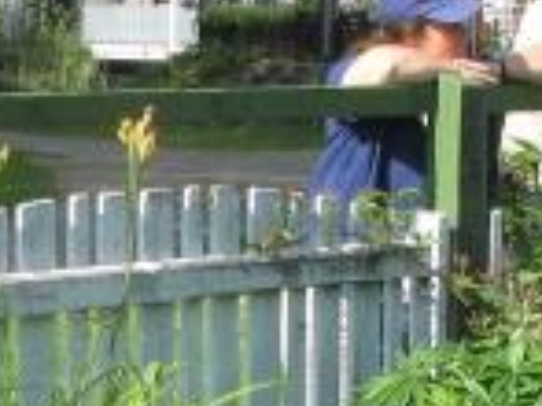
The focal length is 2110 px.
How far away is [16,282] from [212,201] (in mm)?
622

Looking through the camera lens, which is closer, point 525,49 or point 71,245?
point 71,245

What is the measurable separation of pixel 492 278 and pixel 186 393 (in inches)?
37.9

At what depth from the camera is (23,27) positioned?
4217 cm

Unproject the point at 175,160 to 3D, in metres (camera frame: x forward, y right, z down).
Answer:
(21.78, -0.98, -0.43)

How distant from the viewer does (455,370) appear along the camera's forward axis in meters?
4.37

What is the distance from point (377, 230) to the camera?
4.88m

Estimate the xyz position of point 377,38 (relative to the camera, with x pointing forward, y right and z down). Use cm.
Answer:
(547, 27, -42)

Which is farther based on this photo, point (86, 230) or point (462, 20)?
point (462, 20)

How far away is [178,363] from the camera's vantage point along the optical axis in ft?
13.0

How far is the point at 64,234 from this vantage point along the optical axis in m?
4.15

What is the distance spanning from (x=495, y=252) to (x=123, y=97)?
1238 millimetres

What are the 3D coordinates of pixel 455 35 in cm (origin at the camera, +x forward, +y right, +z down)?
(531, 45, -41)

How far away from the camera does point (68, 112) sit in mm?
4171

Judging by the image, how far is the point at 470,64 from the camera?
5.18m

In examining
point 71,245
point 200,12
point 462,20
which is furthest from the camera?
point 200,12

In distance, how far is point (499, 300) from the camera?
4.83 m

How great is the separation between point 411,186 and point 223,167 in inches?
607

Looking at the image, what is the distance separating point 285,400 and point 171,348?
38 centimetres

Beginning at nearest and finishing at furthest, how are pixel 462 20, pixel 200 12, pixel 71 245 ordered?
pixel 71 245
pixel 462 20
pixel 200 12

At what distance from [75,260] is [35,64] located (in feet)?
113

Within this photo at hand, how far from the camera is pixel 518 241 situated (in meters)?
5.14

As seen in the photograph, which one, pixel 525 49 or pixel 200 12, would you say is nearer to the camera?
pixel 525 49
